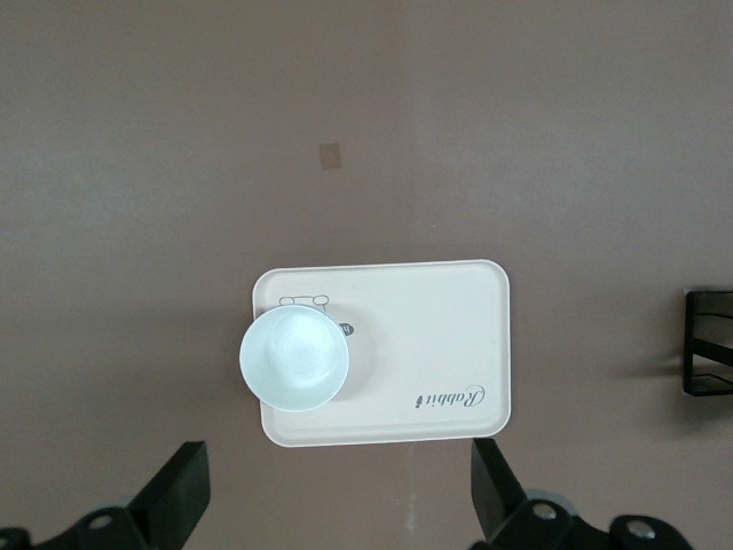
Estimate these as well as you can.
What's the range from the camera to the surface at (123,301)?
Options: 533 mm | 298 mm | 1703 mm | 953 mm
533 mm
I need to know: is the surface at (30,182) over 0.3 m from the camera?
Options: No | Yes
Yes
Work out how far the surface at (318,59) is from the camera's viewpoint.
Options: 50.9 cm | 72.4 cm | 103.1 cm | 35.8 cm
50.9 cm
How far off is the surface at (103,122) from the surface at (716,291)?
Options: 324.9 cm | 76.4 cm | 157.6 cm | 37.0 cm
76.4 cm
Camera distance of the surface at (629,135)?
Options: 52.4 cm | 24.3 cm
52.4 cm
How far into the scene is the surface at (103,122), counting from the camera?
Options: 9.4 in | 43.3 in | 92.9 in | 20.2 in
20.2 in
